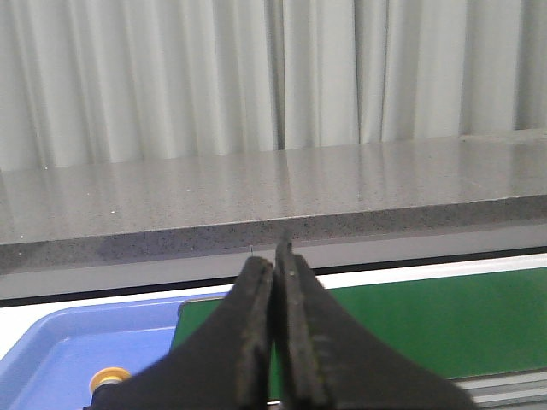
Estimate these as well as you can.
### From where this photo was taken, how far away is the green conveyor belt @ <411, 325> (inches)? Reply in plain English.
Looking through the camera, the green conveyor belt @ <411, 325> is about 14.6 inches away.

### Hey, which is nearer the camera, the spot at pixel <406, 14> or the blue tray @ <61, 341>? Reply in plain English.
Of the blue tray @ <61, 341> and the spot at pixel <406, 14>, the one nearer the lens is the blue tray @ <61, 341>.

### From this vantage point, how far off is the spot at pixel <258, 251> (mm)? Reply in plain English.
The depth of the spot at pixel <258, 251> is 621 millimetres.

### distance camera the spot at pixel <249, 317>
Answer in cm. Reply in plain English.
The estimated depth of the spot at pixel <249, 317> from the camera is 8.4 centimetres.

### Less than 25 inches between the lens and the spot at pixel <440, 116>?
no

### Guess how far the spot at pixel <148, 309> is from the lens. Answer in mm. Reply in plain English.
In this image, the depth of the spot at pixel <148, 309> is roughly 518 millimetres.

